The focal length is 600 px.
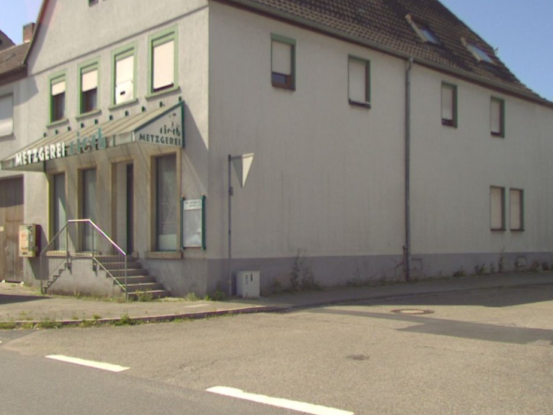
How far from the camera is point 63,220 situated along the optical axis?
18.4 m

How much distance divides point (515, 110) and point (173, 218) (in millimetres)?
15161

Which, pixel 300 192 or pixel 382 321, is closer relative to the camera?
pixel 382 321

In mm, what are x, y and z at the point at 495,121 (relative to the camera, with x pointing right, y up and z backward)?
(8028, 3060, -23043)

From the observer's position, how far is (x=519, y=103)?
24.1m

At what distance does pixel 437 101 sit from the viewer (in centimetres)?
2020

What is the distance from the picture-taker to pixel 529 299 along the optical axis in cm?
1443

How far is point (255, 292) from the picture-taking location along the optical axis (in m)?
13.9

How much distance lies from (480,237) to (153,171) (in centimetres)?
1239

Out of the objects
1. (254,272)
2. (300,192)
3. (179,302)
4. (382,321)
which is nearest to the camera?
(382,321)

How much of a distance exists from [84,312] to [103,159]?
5581 millimetres

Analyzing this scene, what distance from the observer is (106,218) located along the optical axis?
16133 millimetres

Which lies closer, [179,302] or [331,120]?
[179,302]

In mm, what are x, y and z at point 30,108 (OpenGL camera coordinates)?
(-8116, 3165, -19182)

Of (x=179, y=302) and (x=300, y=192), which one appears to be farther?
(x=300, y=192)

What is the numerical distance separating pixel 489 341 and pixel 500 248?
49.0 ft

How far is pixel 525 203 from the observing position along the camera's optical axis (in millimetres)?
23977

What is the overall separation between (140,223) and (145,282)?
157 cm

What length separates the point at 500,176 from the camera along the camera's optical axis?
22.7 m

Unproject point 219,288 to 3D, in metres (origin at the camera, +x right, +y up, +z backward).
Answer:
(-1.34, -1.82, -13.70)

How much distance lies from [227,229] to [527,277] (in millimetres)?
13052

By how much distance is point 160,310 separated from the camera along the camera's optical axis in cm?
1187

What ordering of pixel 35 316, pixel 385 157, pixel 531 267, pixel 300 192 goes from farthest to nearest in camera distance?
pixel 531 267, pixel 385 157, pixel 300 192, pixel 35 316
